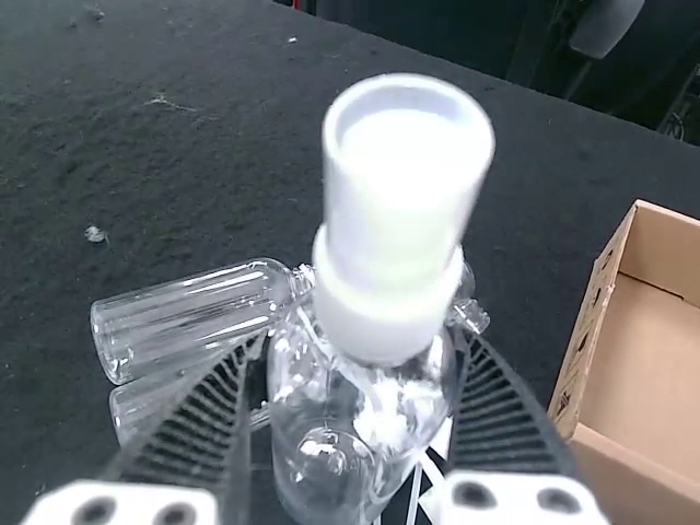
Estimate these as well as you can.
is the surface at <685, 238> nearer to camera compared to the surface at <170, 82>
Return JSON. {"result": true}
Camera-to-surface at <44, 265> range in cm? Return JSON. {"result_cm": 28.0}
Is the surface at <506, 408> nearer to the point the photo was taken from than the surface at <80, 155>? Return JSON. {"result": true}
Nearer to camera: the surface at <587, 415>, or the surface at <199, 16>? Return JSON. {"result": "surface at <587, 415>"}
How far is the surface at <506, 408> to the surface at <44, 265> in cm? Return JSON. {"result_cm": 27.2}
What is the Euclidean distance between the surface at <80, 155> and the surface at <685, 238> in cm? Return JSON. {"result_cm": 36.2}
